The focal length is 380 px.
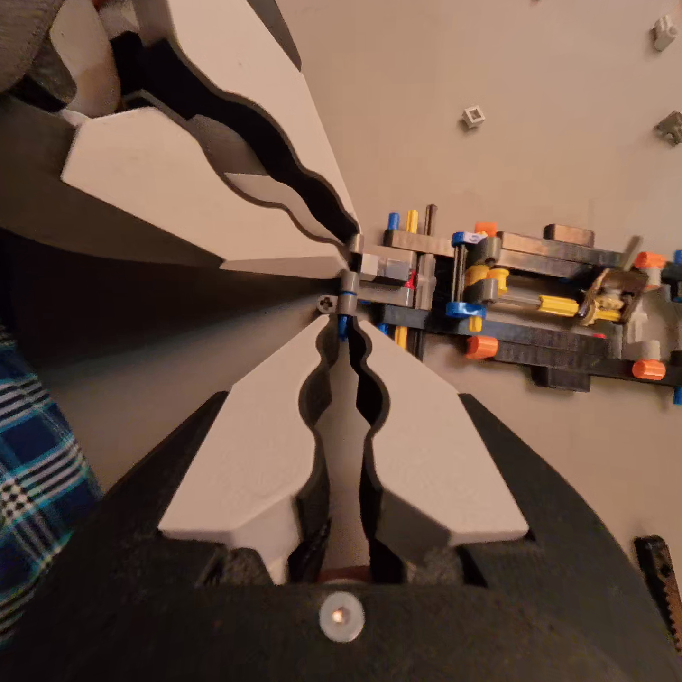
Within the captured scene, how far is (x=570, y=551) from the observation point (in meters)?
0.059

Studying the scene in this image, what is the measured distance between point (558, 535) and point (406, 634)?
3.2 centimetres

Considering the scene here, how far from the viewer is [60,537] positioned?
9.1cm

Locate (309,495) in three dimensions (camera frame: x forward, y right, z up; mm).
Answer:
(69, -6, -28)

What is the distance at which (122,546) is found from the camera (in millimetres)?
60

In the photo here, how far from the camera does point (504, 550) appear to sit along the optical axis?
60 millimetres

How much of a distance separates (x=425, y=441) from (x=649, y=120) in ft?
0.789

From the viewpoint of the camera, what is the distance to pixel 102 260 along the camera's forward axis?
153 mm

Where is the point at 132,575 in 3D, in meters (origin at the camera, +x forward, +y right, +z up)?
(0.056, -0.031, -0.035)

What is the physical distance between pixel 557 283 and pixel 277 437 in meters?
0.151

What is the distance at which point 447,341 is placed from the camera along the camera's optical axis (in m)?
0.165

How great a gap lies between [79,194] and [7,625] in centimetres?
8.9

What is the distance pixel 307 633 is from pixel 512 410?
13.9 centimetres

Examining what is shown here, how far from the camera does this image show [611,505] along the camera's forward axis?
0.158m

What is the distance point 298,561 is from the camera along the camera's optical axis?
0.445 ft

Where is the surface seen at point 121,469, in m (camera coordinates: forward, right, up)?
(0.137, -0.079, -0.046)

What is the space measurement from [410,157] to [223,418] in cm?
15.4

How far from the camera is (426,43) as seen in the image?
0.650 feet
